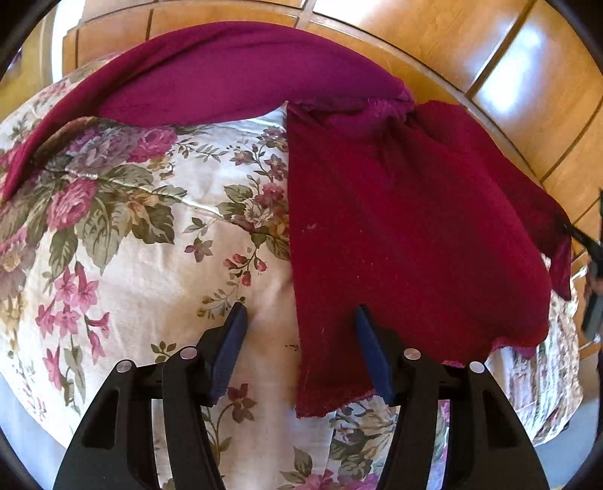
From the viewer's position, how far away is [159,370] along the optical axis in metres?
0.069

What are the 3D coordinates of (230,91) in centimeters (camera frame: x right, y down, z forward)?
(-5.9, -13.5, 15.4)

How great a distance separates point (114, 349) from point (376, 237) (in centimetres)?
16.7

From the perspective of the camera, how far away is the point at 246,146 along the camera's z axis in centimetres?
18.1

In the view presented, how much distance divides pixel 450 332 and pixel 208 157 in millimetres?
212

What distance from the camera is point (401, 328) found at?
0.390 feet

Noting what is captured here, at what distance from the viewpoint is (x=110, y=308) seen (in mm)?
83

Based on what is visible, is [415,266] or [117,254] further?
[415,266]

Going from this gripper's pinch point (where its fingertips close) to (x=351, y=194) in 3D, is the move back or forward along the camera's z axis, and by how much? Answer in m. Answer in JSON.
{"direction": "forward", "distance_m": 0.037}

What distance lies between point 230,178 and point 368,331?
0.133m

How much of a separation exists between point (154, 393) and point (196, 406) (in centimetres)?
2.3

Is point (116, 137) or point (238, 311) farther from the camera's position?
point (116, 137)

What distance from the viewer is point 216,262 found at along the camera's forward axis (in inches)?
4.67

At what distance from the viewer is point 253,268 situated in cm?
12.7

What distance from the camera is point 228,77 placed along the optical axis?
14.2 cm

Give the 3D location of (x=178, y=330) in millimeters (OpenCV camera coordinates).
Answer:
(-57, 36, 93)

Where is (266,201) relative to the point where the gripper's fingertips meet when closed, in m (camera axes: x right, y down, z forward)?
(-0.024, -0.071, 0.027)

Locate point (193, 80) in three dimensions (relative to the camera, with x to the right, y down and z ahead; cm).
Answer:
(-8.7, -13.9, 13.4)

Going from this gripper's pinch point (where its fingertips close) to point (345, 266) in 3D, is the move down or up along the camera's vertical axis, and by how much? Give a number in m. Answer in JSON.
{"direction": "up", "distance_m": 0.027}

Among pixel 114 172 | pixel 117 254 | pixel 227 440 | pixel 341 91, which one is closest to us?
pixel 227 440

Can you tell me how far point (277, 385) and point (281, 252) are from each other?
0.076 metres

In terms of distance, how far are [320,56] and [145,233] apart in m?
0.190

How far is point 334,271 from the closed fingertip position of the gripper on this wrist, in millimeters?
31

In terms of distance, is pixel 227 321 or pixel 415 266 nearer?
pixel 227 321

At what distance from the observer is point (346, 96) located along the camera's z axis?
7.52 inches

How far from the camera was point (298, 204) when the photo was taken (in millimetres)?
157

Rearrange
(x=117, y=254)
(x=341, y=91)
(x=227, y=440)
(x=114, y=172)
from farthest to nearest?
(x=341, y=91) → (x=114, y=172) → (x=117, y=254) → (x=227, y=440)
